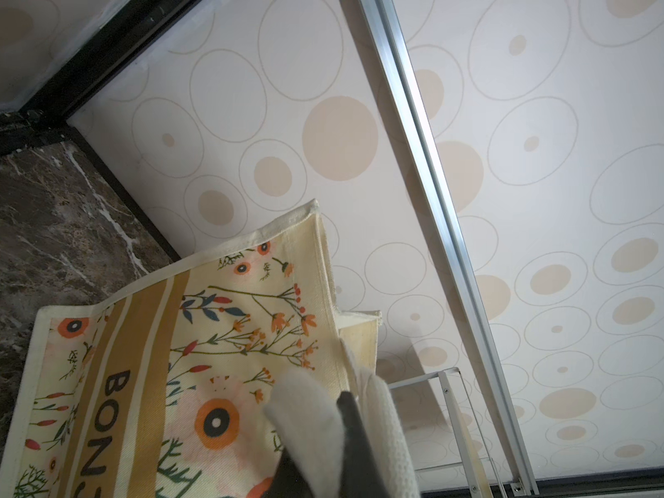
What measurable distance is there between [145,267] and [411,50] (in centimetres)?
44.9

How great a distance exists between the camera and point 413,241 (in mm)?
460

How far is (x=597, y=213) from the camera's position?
412 millimetres

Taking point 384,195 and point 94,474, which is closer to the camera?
point 94,474

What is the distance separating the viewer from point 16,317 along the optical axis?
10.20 inches

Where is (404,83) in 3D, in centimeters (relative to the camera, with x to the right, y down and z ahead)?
(8.3, -17.8, 32.3)

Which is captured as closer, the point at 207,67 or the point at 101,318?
the point at 101,318

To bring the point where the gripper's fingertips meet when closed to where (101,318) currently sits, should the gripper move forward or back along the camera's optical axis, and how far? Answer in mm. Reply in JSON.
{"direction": "forward", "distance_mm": 176}

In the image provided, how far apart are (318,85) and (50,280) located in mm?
375

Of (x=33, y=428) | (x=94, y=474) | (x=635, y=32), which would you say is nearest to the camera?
(x=94, y=474)

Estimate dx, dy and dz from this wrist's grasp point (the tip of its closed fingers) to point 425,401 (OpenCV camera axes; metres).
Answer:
(0.223, 0.285, 0.570)

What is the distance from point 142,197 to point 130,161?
53mm

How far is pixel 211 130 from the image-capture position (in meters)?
0.392

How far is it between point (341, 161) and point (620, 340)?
58.8 centimetres

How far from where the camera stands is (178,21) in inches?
13.06

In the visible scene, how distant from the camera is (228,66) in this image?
35.2cm

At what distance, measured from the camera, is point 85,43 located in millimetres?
319

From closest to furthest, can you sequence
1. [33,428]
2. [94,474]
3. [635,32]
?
1. [94,474]
2. [33,428]
3. [635,32]

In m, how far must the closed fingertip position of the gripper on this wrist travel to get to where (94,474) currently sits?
0.174

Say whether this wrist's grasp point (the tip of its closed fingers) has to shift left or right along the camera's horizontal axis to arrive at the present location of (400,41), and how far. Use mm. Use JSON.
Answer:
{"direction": "right", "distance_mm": 77}

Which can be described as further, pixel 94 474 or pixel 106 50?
pixel 106 50

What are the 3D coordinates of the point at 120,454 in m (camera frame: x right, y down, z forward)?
(-0.125, 0.113, 0.158)

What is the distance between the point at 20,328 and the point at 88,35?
0.310 metres

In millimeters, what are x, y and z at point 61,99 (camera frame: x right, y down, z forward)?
(-354, -183, 353)

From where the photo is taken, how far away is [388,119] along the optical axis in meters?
0.371

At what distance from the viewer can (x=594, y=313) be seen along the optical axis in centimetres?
49.6

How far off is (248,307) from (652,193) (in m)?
0.545
